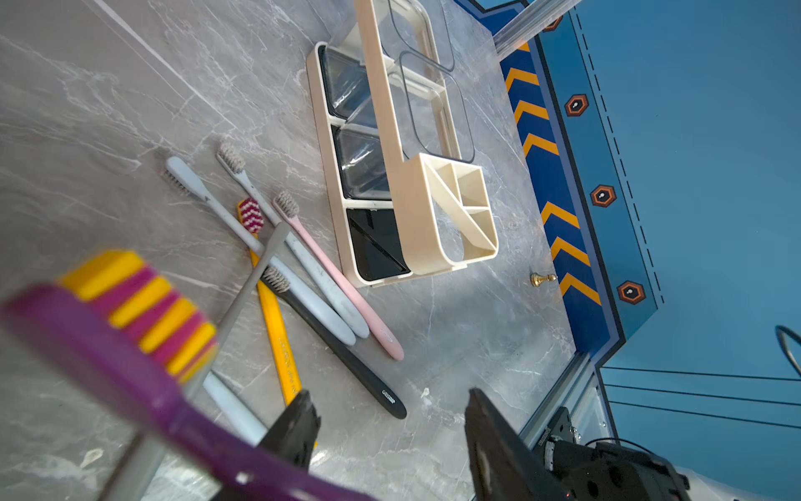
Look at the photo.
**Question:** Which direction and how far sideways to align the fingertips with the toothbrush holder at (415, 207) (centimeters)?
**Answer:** 1.6 centimetres right

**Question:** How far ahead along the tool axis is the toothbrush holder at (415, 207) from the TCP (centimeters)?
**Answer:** About 11.6 centimetres

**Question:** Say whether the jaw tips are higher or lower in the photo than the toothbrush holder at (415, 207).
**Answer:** Lower

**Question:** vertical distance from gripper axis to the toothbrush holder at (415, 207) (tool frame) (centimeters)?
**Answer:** 2.4 centimetres up

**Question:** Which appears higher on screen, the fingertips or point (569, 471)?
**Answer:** The fingertips

